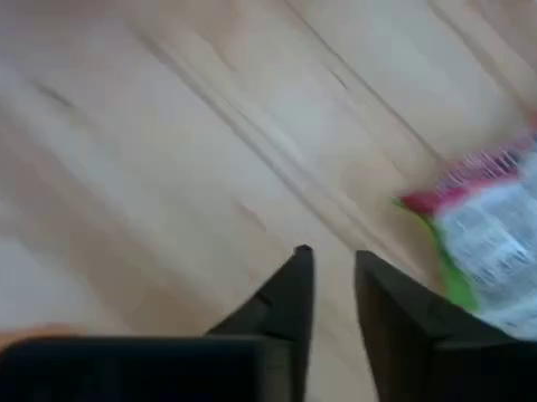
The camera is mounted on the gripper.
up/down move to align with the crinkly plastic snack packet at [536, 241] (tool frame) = 2.6 centimetres down
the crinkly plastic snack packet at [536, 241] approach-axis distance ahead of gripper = 6.7 centimetres
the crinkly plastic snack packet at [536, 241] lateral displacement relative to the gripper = 10.6 centimetres to the right
